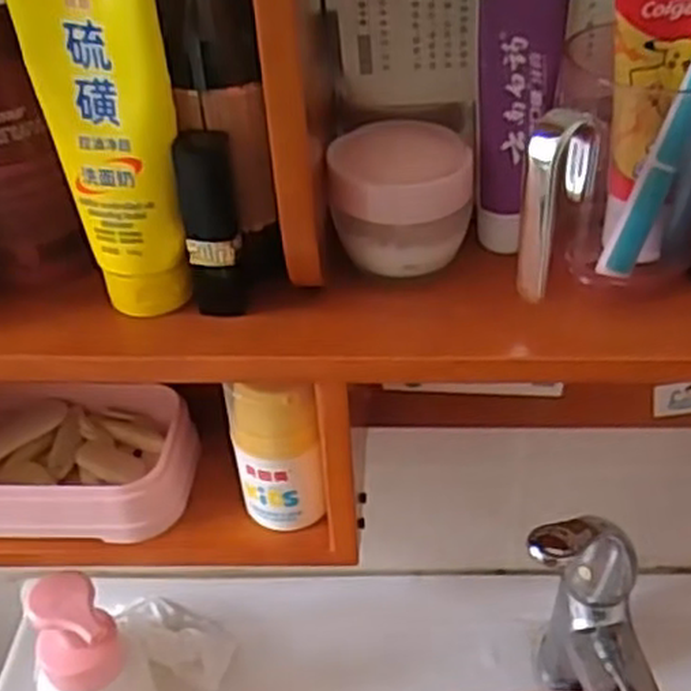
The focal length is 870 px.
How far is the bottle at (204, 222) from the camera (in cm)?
36.3
